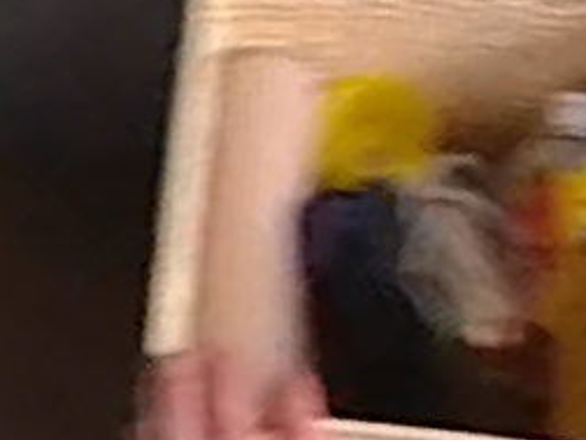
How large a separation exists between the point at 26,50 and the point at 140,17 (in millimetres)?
75

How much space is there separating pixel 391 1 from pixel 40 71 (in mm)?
204

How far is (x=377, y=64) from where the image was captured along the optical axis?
89.9 centimetres

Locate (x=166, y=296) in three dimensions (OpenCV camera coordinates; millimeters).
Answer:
(-58, 35, 698)

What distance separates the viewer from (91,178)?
0.91 m

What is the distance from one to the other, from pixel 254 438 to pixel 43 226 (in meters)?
0.31

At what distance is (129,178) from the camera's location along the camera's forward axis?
903 millimetres

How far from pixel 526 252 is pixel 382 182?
109mm

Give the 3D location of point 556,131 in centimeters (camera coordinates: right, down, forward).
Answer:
(14.3, -4.7, 85.3)

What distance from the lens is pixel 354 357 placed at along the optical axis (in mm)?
880

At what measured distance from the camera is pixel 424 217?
0.91m

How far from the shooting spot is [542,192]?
0.84 meters

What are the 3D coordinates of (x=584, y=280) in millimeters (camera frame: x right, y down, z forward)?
(157, 33, 843)

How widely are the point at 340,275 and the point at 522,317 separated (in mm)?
102

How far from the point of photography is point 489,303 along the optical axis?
2.823 ft

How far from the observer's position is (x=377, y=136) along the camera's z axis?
0.92 m

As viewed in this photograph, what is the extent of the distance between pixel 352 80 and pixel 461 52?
0.07 m

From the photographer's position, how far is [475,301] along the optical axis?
33.99 inches
